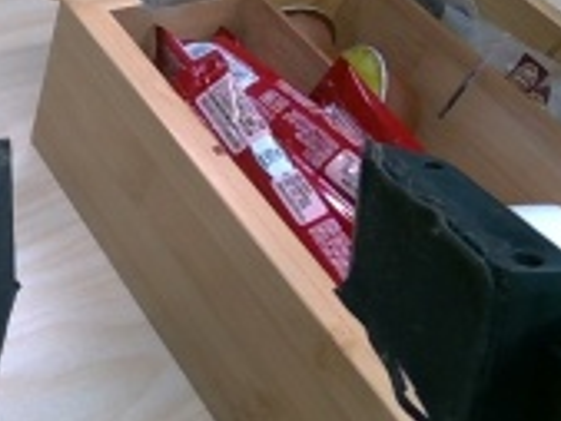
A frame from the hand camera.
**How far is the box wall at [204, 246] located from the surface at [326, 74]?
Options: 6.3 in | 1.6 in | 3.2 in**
3.2 in

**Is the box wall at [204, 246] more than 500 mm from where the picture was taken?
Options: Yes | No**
No

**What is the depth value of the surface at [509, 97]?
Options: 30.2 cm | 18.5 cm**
30.2 cm

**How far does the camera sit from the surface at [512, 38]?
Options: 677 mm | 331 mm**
331 mm

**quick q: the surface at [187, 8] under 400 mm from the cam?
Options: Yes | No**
Yes

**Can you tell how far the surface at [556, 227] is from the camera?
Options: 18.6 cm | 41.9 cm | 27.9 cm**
27.9 cm

